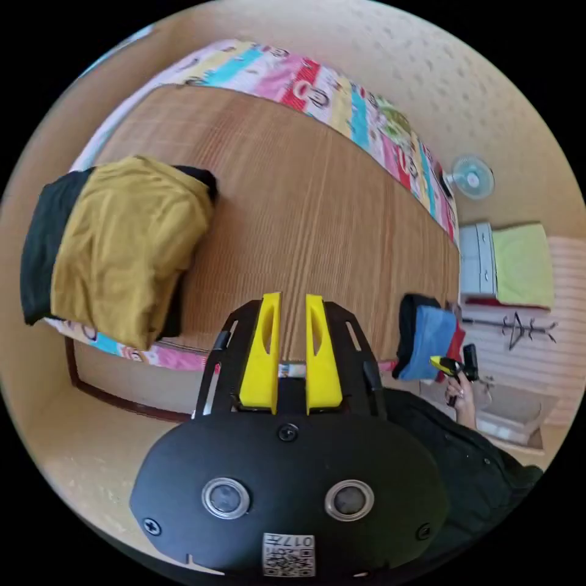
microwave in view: N
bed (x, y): (317, 201)
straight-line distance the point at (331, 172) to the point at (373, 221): 223 millimeters
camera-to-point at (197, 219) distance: 241 millimeters
